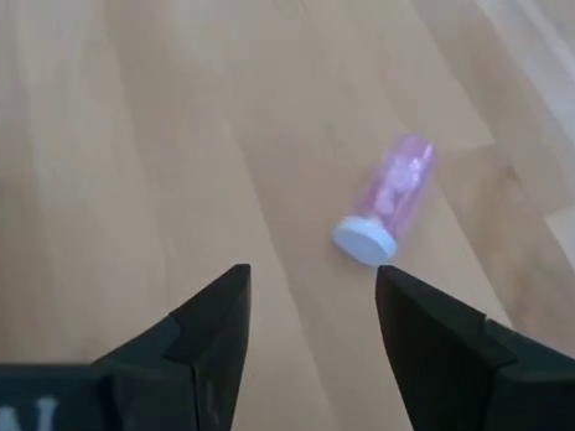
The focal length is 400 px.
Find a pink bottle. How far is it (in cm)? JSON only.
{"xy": [368, 233], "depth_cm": 16.7}
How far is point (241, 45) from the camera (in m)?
0.234
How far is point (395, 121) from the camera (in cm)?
22.5
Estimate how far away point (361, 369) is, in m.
0.170
